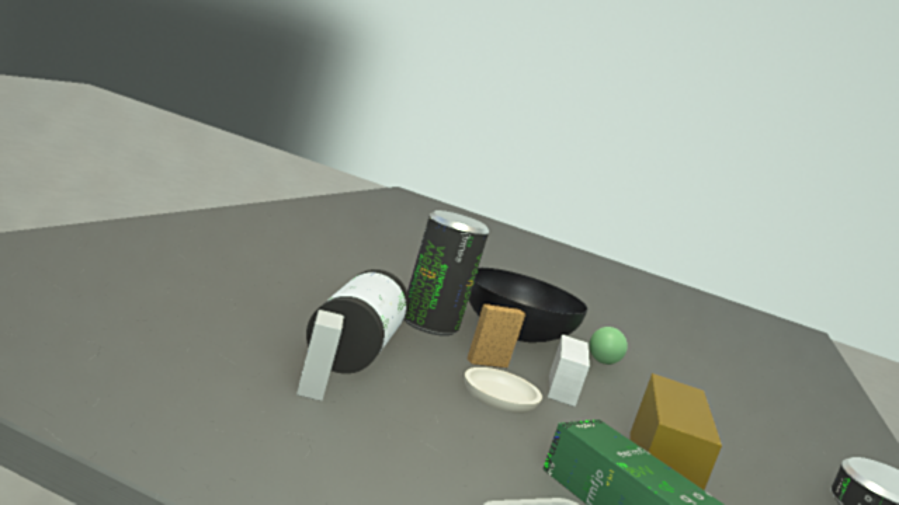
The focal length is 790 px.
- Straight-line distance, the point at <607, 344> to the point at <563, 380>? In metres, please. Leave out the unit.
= 0.16
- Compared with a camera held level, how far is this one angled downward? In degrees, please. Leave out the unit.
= 12
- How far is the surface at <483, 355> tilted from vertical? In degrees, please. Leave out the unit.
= 0
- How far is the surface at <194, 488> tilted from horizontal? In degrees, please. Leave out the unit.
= 0
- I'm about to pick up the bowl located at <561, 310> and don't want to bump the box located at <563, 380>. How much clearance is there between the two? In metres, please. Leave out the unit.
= 0.04
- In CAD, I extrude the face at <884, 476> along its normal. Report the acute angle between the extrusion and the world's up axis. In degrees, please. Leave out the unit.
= 0
